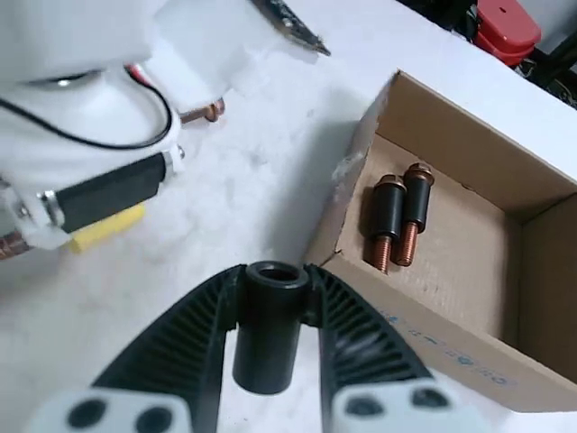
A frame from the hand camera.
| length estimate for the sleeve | 4.2 cm |
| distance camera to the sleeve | 12.2 cm |
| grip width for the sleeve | 1.9 cm |
